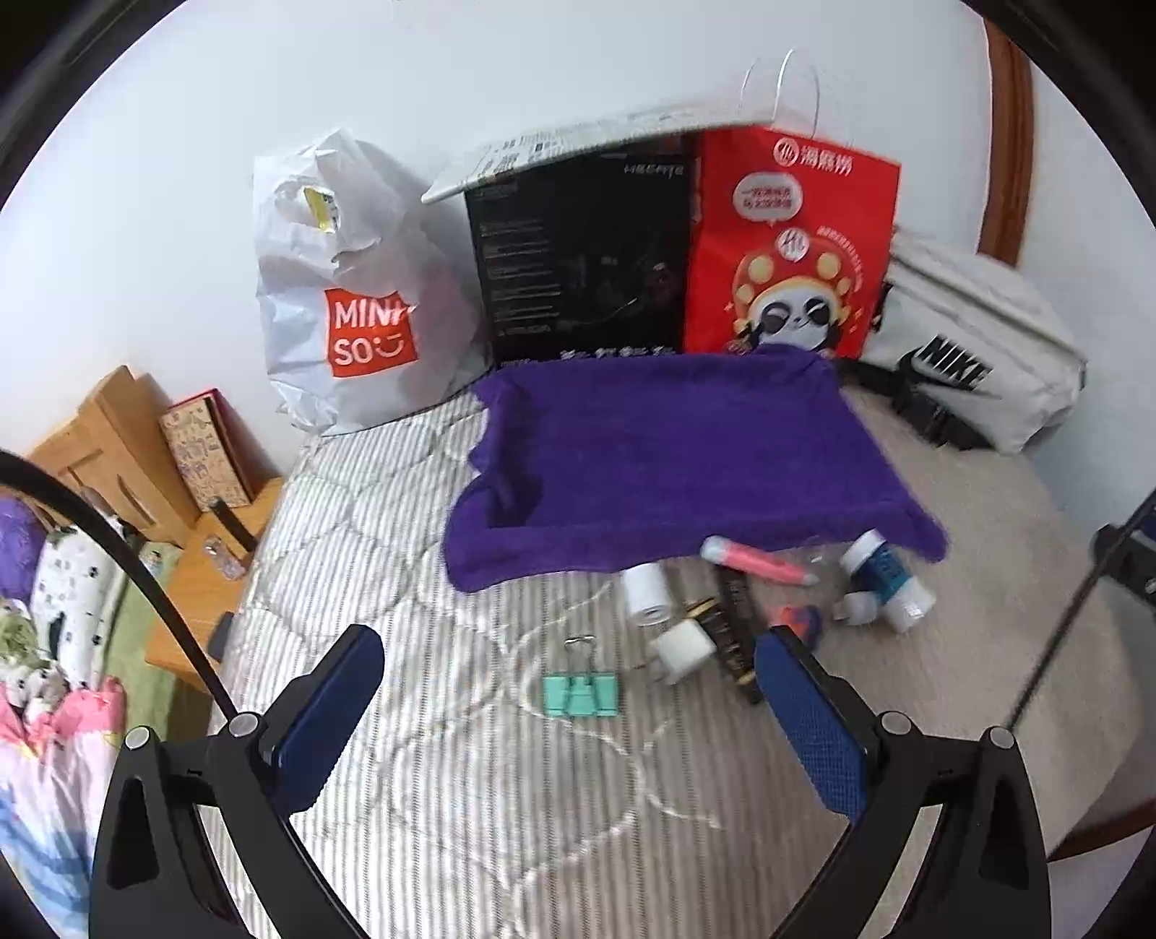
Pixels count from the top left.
If the robot picked up the green binder clip @ x=587, y=693, which horizontal direction would it need to carry it to reach the red panda bag @ x=792, y=236?
A: right B: left

A: right

Horizontal direction for moving the black box @ x=579, y=243 to the red panda bag @ x=792, y=236? (left/right)
A: right B: left

A: right

What displacement of the red panda bag @ x=792, y=236, in camera-frame left/right, up/down and forward/back, would make it coincide with the white roll @ x=648, y=601?
A: 17 centimetres left, 32 centimetres up, 8 centimetres back B: 17 centimetres right, 32 centimetres down, 8 centimetres back C: 17 centimetres right, 32 centimetres up, 8 centimetres back D: 17 centimetres left, 32 centimetres down, 8 centimetres back

D: 17 centimetres left, 32 centimetres down, 8 centimetres back

In image coordinates, must the red panda bag @ x=792, y=236 move up or down to reach the green binder clip @ x=587, y=693?
A: down B: up

A: down

Picture-wise, does getting the black box @ x=579, y=243 to the white roll @ x=648, y=601 require moving it down or up?
A: up B: down

B: down

Is the white roll @ x=648, y=601 narrow enough to fit between fingers with a 7 centimetres opening?
A: Yes B: No

A: Yes

